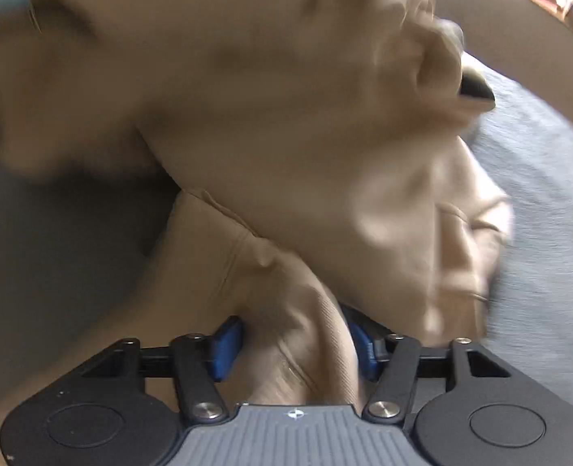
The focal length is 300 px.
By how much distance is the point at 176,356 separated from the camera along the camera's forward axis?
8.4 cm

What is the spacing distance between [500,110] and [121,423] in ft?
1.540

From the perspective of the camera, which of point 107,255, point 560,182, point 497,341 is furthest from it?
point 560,182

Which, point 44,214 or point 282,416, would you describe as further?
point 44,214

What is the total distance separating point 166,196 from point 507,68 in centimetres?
114.8

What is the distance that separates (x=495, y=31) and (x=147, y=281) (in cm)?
119.7

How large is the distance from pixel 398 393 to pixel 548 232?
0.957 ft

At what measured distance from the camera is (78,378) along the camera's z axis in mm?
62

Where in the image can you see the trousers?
[298,329]

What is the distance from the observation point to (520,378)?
0.185ft

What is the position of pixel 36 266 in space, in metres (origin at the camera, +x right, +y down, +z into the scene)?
(-0.231, 0.025, 0.216)

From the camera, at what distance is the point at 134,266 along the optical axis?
215 millimetres

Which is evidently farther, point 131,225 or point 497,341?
point 131,225

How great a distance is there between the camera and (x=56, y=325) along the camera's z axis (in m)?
0.191

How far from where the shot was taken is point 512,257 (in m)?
0.217

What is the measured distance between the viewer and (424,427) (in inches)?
1.92

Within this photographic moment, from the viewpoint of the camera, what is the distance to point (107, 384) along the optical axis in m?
0.061

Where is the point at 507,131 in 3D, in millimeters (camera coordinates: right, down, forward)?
(270, -133, 300)
